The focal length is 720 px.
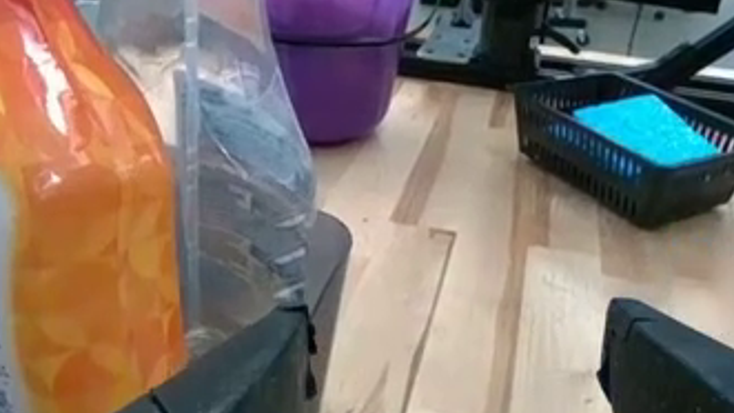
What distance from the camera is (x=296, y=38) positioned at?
48.6 centimetres

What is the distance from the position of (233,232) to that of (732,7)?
101.1cm

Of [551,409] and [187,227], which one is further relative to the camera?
[551,409]

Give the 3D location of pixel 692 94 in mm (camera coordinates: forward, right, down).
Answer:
(648, 301, -103)

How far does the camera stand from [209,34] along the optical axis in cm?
24.0

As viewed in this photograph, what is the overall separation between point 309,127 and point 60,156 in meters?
0.344

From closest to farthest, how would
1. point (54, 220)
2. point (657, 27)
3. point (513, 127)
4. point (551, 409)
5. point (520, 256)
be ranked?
point (54, 220) → point (551, 409) → point (520, 256) → point (513, 127) → point (657, 27)

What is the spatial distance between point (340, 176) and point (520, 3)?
265mm

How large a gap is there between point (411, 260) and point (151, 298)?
8.39 inches

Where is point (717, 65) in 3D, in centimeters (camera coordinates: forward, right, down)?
(70.2, 35.1, -14.1)

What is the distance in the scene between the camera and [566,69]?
70.6 centimetres

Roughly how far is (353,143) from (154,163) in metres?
0.349

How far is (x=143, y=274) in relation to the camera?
217 millimetres

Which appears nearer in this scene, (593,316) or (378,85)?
(593,316)

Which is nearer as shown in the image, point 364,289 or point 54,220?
point 54,220

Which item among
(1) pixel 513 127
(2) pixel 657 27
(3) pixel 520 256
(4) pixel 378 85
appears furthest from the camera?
(2) pixel 657 27

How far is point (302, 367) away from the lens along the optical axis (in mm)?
95

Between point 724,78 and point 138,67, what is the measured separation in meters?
0.623

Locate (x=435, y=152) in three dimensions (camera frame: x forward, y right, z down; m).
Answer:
(0.552, 0.053, -0.042)

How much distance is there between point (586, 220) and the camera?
467 mm

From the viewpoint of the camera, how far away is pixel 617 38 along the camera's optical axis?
3.601 feet

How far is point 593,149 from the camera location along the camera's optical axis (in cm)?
47.6

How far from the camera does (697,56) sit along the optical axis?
0.637m
